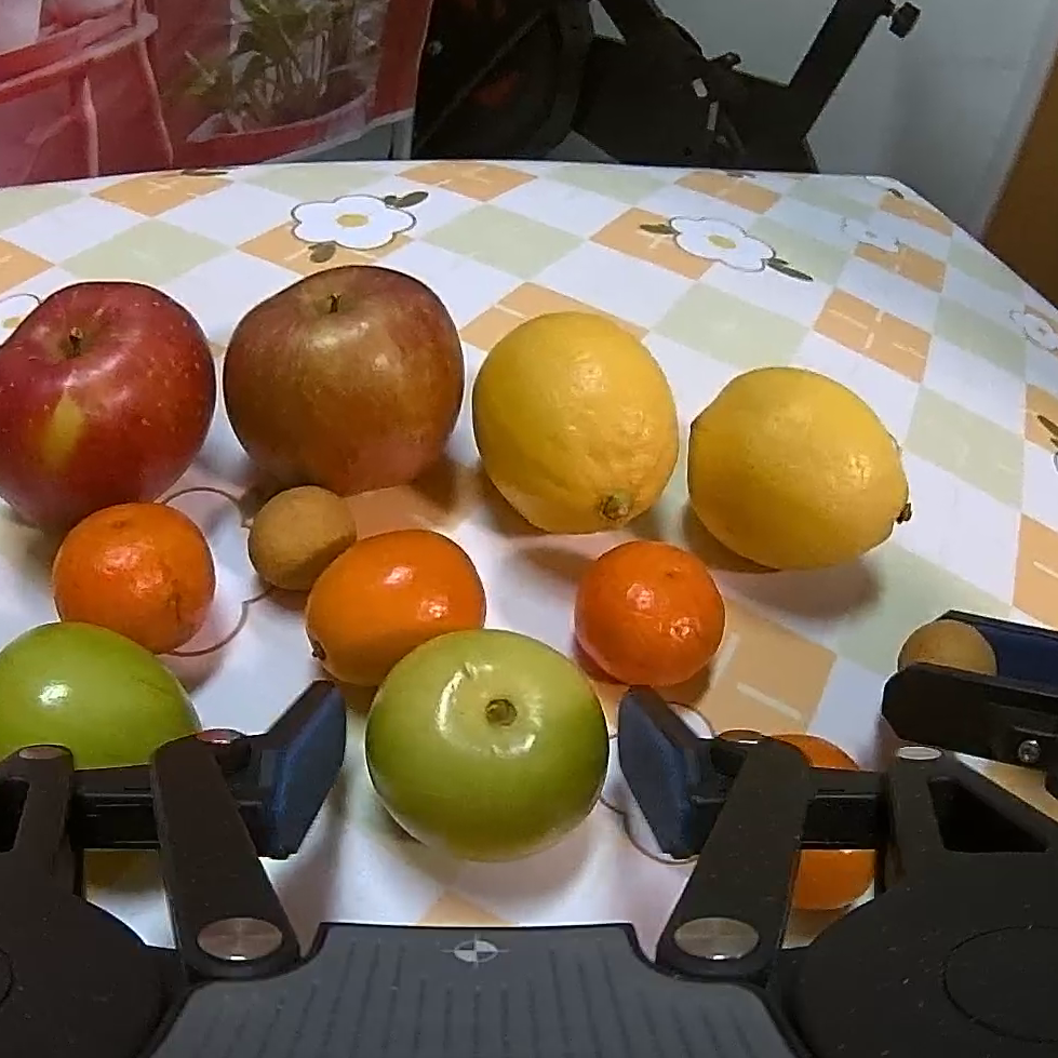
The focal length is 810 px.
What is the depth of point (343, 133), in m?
1.117
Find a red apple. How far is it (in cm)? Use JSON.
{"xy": [89, 411], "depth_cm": 17.2}
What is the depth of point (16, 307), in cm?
28.0
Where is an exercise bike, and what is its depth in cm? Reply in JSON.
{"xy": [521, 69], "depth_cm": 116.8}
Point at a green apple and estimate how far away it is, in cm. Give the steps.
Pixel: (484, 742)
Opposite edges: (365, 745), (607, 745)
Size in pixels = 607 − 365 = 242 px
Actual size ≈ 4.3 cm
Distance = focal length × actual size ÷ size in pixels = 810 × 4.3 ÷ 242 = 14.4 cm
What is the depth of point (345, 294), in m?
0.203
